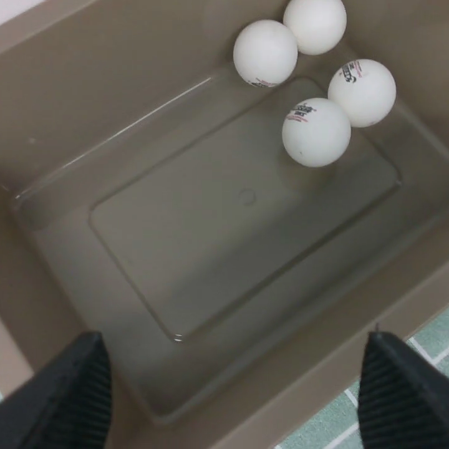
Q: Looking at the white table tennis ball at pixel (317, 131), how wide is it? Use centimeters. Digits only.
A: 3.9
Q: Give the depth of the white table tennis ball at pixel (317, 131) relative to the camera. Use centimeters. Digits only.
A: 31.8
